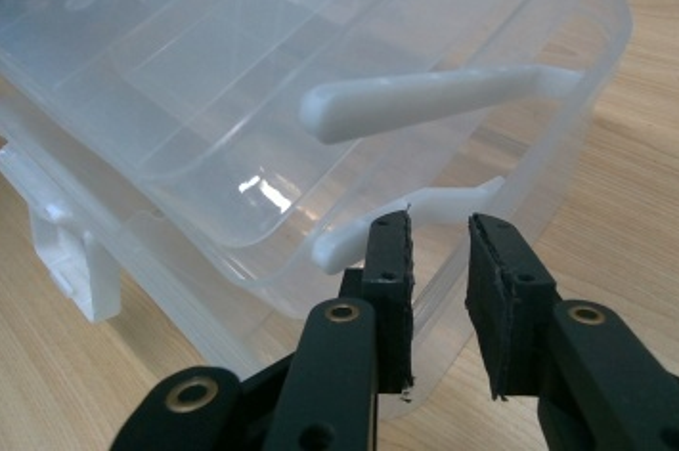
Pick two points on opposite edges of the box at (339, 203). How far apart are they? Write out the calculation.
Real span ≈ 23.0 cm
Edges: (29, 203), (559, 203)
Span in the image = 559 − 29 = 530 px
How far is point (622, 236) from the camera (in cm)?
21.1
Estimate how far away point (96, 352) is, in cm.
22.7
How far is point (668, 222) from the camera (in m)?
0.211
